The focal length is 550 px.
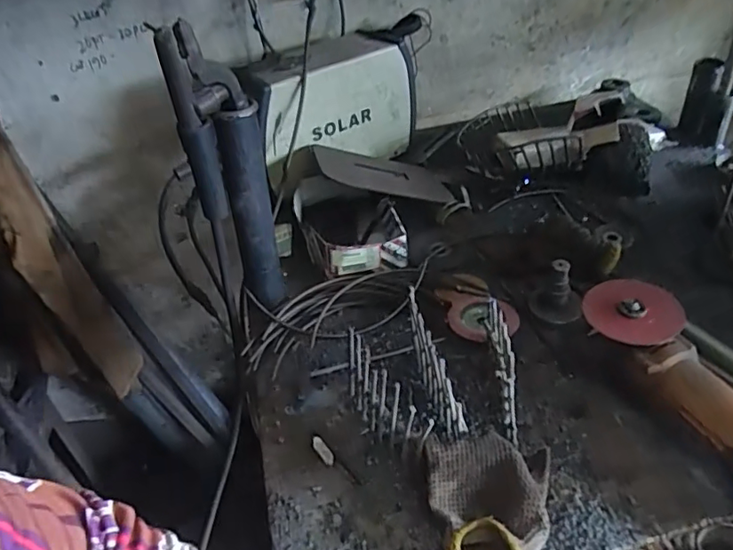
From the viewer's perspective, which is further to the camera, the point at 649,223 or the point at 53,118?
the point at 53,118

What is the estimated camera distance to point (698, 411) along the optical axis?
0.560 meters

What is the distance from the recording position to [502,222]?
3.010 feet

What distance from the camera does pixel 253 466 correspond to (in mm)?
1269

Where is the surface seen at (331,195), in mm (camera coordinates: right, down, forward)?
(-60, -139, 949)

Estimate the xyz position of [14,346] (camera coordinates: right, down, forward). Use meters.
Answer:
(-0.748, 0.149, 1.178)

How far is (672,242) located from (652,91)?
2.418 ft

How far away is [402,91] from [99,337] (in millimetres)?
736

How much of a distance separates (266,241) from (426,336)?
25.1 cm

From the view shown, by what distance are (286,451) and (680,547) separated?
3.409 feet

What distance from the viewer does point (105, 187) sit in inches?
44.65

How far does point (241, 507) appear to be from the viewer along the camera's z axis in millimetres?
1248

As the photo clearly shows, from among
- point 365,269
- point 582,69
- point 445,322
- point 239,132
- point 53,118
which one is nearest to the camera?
point 239,132

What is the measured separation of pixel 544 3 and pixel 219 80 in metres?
0.896

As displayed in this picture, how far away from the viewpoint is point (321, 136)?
934mm

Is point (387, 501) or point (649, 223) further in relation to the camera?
point (649, 223)

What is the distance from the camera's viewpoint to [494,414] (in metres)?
0.614

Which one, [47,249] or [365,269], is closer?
[365,269]

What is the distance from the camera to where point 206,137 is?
58.9 centimetres

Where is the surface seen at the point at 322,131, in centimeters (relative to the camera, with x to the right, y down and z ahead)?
(-7.4, -24.5, 93.3)

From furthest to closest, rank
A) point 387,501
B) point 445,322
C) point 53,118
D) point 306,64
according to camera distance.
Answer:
point 53,118 → point 306,64 → point 445,322 → point 387,501

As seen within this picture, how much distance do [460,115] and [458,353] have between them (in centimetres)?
72.4

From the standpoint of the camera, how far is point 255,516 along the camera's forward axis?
124.5 cm
